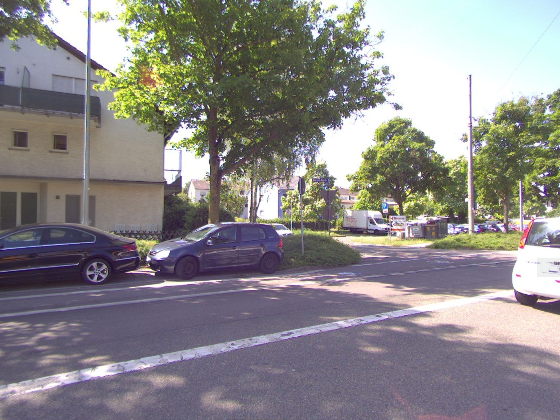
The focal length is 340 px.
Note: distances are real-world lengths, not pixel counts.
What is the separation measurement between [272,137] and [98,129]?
33.8 ft

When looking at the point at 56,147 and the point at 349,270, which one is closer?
the point at 349,270

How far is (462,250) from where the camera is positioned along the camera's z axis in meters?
17.1

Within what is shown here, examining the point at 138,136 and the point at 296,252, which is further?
the point at 138,136

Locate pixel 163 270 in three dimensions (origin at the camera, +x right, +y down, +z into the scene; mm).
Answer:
(-3377, 1697, 9847)

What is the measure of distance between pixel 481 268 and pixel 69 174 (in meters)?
17.5

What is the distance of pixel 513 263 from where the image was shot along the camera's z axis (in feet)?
20.2

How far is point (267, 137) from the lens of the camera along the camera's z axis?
42.5 ft

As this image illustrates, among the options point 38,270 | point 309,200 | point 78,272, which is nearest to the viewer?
point 38,270

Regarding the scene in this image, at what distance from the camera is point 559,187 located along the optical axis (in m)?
31.0

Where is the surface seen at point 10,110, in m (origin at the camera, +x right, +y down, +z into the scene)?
(-11.68, -4.16, 14.38)

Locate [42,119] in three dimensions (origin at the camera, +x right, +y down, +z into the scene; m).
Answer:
(-11.27, -4.12, 15.79)

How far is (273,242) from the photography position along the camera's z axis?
34.8ft

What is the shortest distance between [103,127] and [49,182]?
3.60 m

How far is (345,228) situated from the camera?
4940 centimetres

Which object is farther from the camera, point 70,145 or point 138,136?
point 138,136

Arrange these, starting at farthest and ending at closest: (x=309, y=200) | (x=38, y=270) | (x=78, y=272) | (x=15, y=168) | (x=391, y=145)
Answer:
1. (x=309, y=200)
2. (x=391, y=145)
3. (x=15, y=168)
4. (x=78, y=272)
5. (x=38, y=270)

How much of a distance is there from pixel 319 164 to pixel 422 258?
33.8 m

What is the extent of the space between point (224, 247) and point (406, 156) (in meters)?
20.6

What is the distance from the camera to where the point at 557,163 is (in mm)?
28323

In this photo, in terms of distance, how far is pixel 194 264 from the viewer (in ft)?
30.8

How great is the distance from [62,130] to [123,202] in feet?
14.2

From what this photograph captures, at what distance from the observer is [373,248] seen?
62.2 feet
